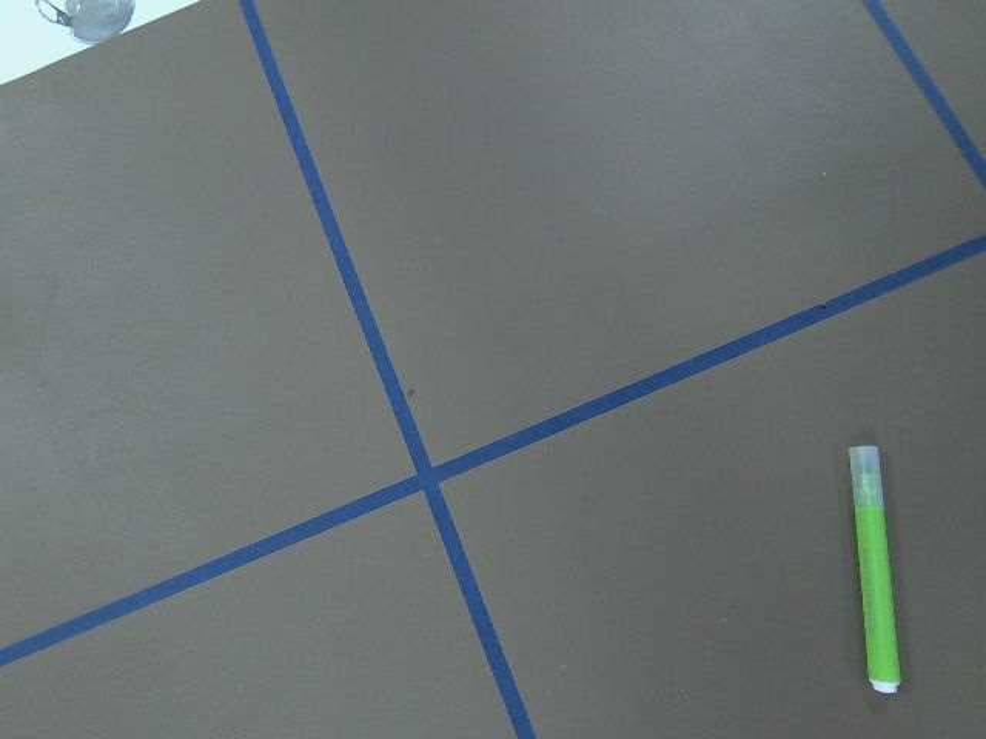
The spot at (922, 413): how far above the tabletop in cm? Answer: 0.0 centimeters
